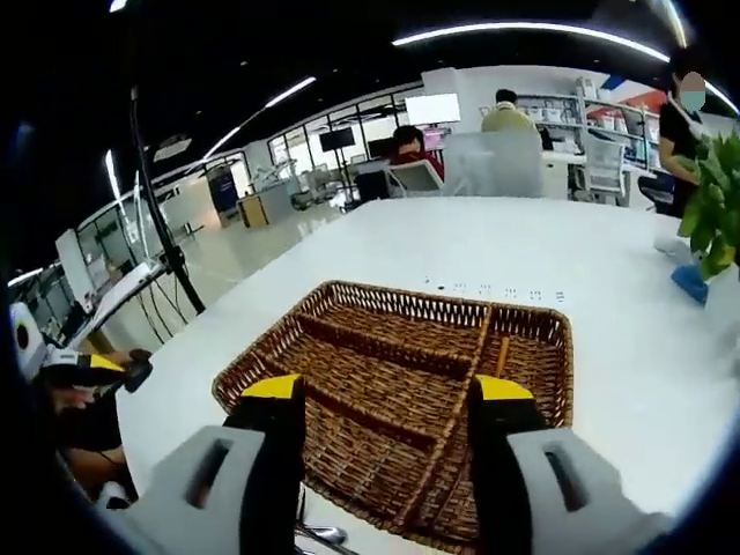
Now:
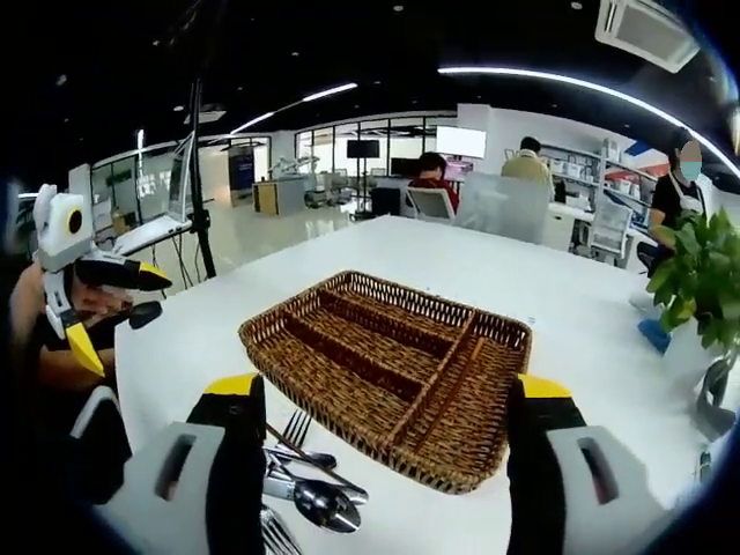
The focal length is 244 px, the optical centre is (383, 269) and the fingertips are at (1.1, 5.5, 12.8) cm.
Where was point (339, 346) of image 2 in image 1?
[322, 394]
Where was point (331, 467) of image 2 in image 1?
[338, 543]
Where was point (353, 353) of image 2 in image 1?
[340, 403]
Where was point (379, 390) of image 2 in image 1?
[385, 439]
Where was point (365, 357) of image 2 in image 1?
[356, 408]
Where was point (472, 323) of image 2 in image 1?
[490, 321]
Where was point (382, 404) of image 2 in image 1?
[390, 458]
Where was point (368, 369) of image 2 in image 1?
[364, 418]
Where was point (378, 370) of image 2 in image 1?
[376, 421]
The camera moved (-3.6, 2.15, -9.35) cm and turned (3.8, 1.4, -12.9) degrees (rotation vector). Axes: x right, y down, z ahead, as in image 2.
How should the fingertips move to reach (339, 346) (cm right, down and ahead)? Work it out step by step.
Match in image 1: (322, 394)
Lens distortion: too large to triangulate
Depth by eye: about 29.5 cm
Right of the camera: about -5.6 cm
Down from the camera: about 9.8 cm
From the fingertips = (right, down, depth) - fingertips = (-5.6, 9.8, 29.5) - (1.1, 5.5, 12.8) = (-6.7, 4.3, 16.7) cm
Between the fingers? no
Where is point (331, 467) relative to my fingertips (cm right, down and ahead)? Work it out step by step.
Match in image 1: (338, 543)
Lens distortion: too large to triangulate
Depth by eye: about 17.7 cm
Right of the camera: about -5.2 cm
Down from the camera: about 19.6 cm
From the fingertips = (right, down, depth) - fingertips = (-5.2, 19.6, 17.7) - (1.1, 5.5, 12.8) = (-6.3, 14.1, 4.9) cm
Between the fingers? no
